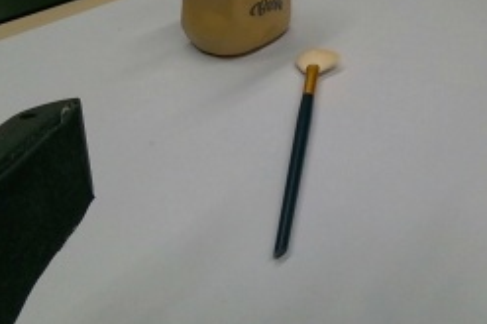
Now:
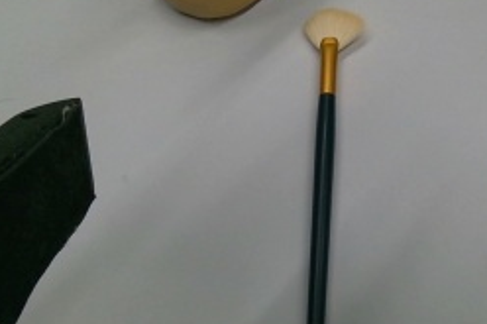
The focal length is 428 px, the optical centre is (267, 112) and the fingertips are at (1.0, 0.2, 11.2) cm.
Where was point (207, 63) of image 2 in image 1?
[215, 85]
